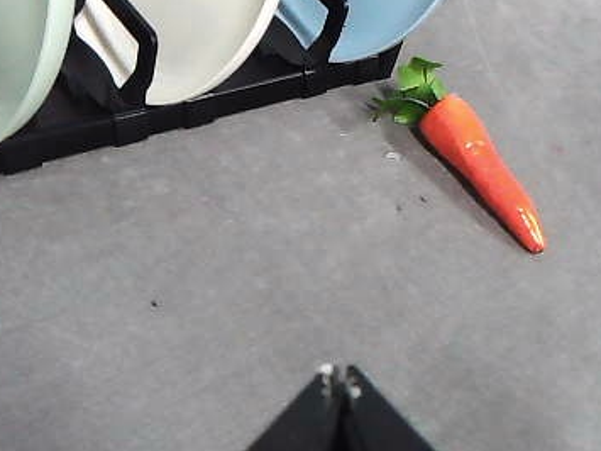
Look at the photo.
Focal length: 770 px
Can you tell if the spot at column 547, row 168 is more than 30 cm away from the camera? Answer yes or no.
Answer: yes
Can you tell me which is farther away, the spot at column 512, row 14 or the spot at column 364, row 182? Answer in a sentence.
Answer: The spot at column 512, row 14 sits farther back.
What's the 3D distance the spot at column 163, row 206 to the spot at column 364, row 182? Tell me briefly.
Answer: Roughly 14.7 cm in a straight line.
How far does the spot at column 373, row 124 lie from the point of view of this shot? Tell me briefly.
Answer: 60.2 cm or so.
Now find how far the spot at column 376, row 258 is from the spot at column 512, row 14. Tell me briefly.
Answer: Straight line: 40.2 cm.
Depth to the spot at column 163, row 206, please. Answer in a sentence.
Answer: I'd say 49.0 cm.
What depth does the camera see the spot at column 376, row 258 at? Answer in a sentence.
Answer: It's roughly 50.2 cm from the lens.
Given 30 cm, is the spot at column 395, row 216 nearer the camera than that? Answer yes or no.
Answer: no
